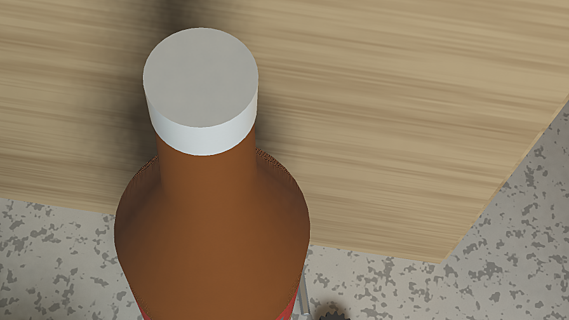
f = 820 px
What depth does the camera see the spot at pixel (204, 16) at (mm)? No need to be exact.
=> 301 mm
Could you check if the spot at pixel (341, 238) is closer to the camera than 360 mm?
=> nope
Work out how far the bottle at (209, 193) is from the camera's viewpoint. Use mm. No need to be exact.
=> 248 mm
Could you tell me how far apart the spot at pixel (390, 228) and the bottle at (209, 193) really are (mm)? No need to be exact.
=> 237 mm
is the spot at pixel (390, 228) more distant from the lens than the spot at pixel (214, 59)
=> yep
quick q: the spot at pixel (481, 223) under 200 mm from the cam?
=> nope
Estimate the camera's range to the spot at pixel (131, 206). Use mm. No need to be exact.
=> 298 mm
